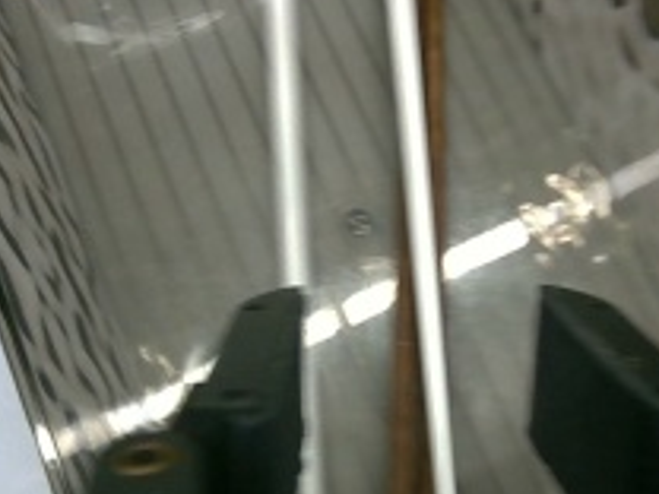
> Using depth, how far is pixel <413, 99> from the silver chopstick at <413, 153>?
0.7 inches
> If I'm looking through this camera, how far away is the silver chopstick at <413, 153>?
8.1 inches
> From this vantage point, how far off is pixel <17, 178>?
6.5 inches
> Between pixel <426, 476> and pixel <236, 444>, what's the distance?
4.8 inches
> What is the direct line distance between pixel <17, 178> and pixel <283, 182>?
2.8 inches
